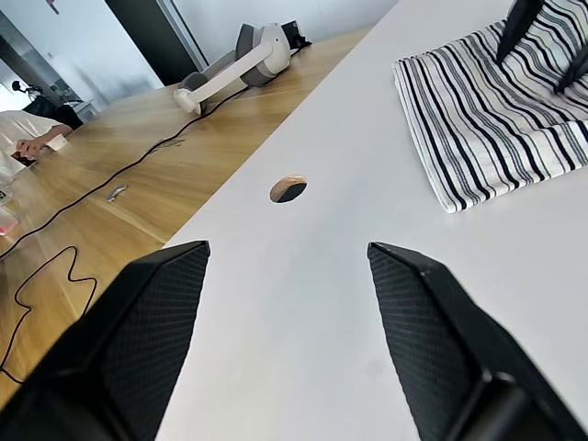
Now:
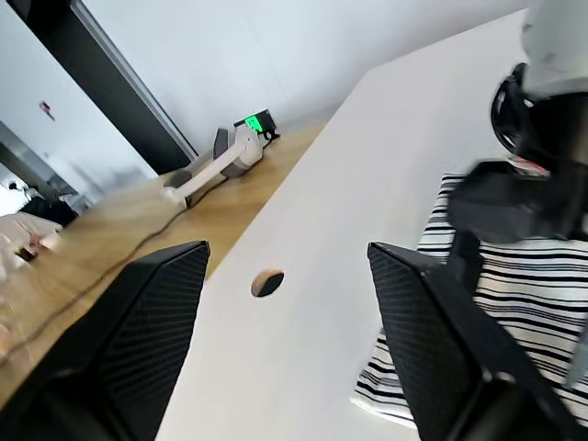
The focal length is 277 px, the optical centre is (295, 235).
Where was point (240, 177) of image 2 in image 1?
[261, 87]
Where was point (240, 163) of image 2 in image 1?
[264, 68]
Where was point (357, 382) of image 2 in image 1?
hidden
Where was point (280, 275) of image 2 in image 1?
[303, 184]
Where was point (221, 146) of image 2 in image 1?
[245, 46]
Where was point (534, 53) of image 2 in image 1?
out of view
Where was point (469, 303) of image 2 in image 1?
on the gripper
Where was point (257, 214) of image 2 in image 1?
[279, 124]
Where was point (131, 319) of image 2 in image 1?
on the gripper
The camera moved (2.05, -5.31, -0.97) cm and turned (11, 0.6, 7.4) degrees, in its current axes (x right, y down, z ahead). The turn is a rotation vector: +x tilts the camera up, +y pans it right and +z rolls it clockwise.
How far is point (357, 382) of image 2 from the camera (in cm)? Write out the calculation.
Match in image 1: hidden, so can't triangulate
Depth by eye ≈ 21.3 cm
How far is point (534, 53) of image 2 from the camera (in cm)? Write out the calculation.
Match in image 1: out of view, so can't triangulate
Depth by eye ≈ 13.6 cm
